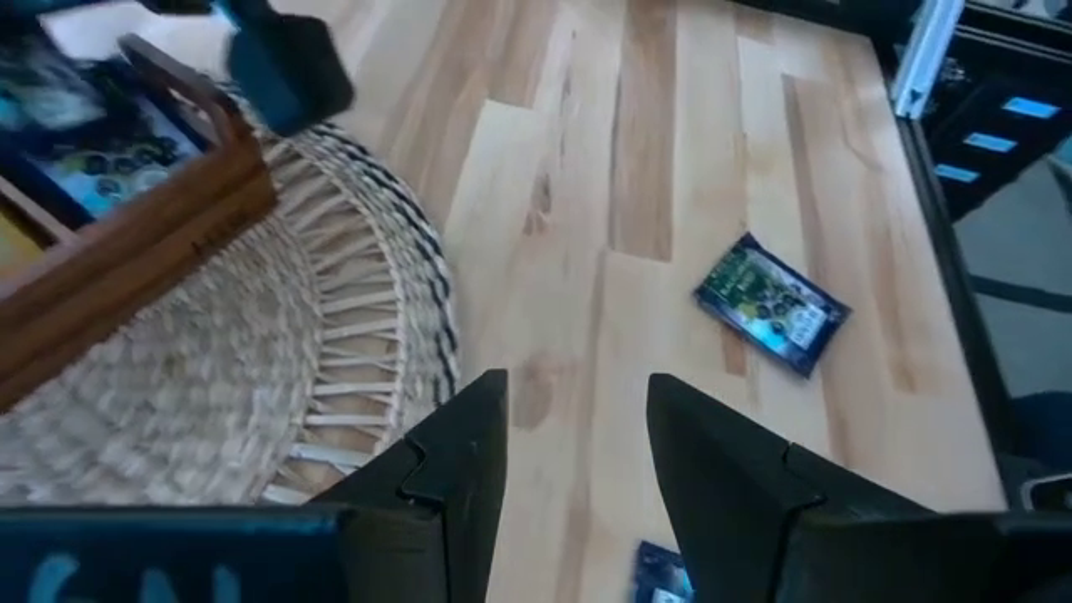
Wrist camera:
Operator: With the wrist camera held in place, toward which side should the wooden box at pixel column 113, row 265 be moved to centre it horizontally in the image?
a) right b) left
Robot: a
Operator: Taking the dark blue tea packet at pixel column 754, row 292 as the fixed target, in which direction, right or left, must the wooden box at pixel column 113, row 265 travel within the frame?
a) right b) left
Robot: a
Operator: Quick one: the dark blue tea packet narrower than 0.047 meters?
a) Yes b) No
Robot: b
